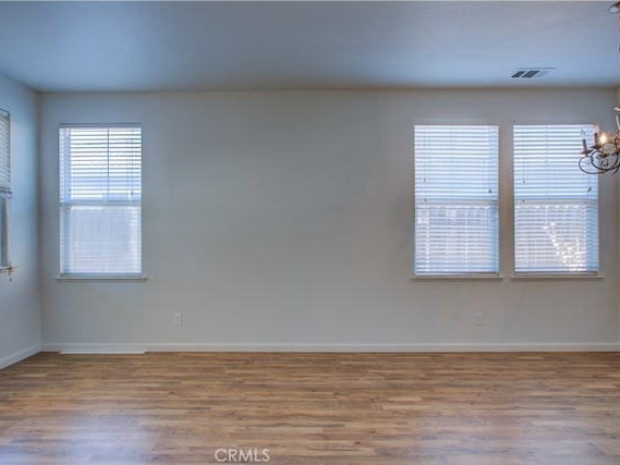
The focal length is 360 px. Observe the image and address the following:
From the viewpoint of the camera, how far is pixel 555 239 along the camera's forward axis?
3919 mm

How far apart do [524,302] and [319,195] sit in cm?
248

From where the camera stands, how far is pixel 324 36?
2794mm

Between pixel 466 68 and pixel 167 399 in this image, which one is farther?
pixel 466 68

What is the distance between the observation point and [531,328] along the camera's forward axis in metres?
3.91

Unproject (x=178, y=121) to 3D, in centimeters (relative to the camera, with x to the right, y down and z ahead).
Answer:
(-143, -121, 394)

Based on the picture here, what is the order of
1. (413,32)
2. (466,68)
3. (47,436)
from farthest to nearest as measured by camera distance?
1. (466,68)
2. (413,32)
3. (47,436)

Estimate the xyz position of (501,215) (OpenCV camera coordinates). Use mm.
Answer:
(2058, -187, 3916)

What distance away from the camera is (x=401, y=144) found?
3919 millimetres

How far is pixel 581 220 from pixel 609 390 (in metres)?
1.77

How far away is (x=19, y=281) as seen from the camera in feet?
12.1

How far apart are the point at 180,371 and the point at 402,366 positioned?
2.08 metres

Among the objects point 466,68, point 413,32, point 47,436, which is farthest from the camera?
point 466,68

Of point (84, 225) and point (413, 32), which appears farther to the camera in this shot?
point (84, 225)

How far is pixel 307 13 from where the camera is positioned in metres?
2.51

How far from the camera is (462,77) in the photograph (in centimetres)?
361

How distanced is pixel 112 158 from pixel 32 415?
252cm

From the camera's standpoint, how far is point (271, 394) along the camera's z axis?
286 centimetres

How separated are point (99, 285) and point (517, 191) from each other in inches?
182

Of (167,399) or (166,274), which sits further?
(166,274)

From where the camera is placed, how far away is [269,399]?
2788mm

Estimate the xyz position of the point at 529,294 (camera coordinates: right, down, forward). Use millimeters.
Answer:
(2350, 667, 3917)

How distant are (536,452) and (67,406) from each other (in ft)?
10.4
